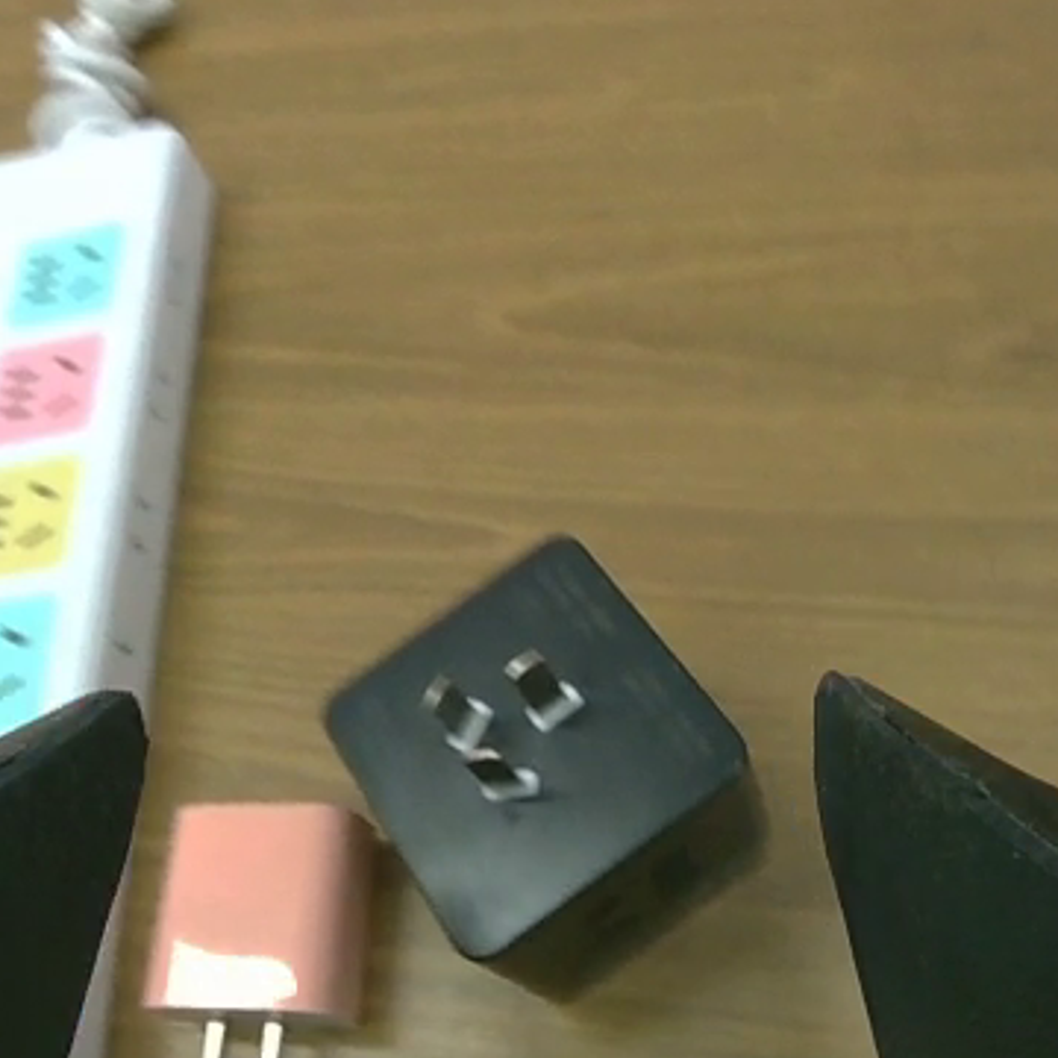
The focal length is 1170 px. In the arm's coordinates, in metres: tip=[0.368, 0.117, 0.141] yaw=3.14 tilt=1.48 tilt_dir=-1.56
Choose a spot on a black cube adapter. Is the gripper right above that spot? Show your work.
Black cube adapter: at (553, 762)
Spot straight below the gripper: (557, 855)
Offset right in the image: about 0.000 m
Offset up in the image: about 0.016 m
Image right, in the arm's axes = (cos(yaw), sin(yaw)) = (cos(3.14), sin(3.14)) = (-1.000, 0.002)
Image up, in the arm's axes = (-sin(yaw), cos(yaw)) = (-0.002, -1.000)
Move = offset right * image right + offset up * image up = 0.000 * (-1.000, 0.002) + 0.016 * (-0.002, -1.000) = (0.000, -0.016) m
Target = tip + move = (0.368, 0.117) + (0.000, -0.016) = (0.368, 0.101) m
Length of the move = sqrt(0.000^2 + (-0.016)^2) = 0.016 m
Lined up (within 0.02 m)? 0.016 < 0.02, so yes
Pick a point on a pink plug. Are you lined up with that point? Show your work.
Pink plug: at (260, 915)
Spot straight below the gripper: (557, 855)
Offset right in the image: about -0.067 m
Offset up in the image: about 0.006 m, ignoring height (the point only appears below the landing spot because of the viewpoint)
Image right, in the arm's axes = (cos(yaw), sin(yaw)) = (cos(3.14), sin(3.14)) = (-1.000, 0.002)
Image up, in the arm's axes = (-sin(yaw), cos(yaw)) = (-0.002, -1.000)
Move = offset right * image right + offset up * image up = -0.067 * (-1.000, 0.002) + 0.006 * (-0.002, -1.000) = (0.067, -0.006) m
Target = tip + move = (0.368, 0.117) + (0.067, -0.006) = (0.435, 0.111) m
Length of the move = sqrt(0.067^2 + (-0.006)^2) = 0.067 m
Lined up (within 0.02 m)? 0.067 >= 0.02, so no
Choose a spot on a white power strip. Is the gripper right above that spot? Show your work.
White power strip: at (39, 586)
Spot straight below the gripper: (557, 855)
Offset right in the image: about -0.132 m
Offset up in the image: about 0.090 m
Image right, in the arm's axes = (cos(yaw), sin(yaw)) = (cos(3.14), sin(3.14)) = (-1.000, 0.002)
Image up, in the arm's axes = (-sin(yaw), cos(yaw)) = (-0.002, -1.000)
Move = offset right * image right + offset up * image up = -0.132 * (-1.000, 0.002) + 0.090 * (-0.002, -1.000) = (0.132, -0.090) m
Target = tip + move = (0.368, 0.117) + (0.132, -0.090) = (0.500, 0.027) m
Length of the move = sqrt(0.132^2 + (-0.090)^2) = 0.160 m
Lined up (within 0.02 m)? 0.160 >= 0.02, so no
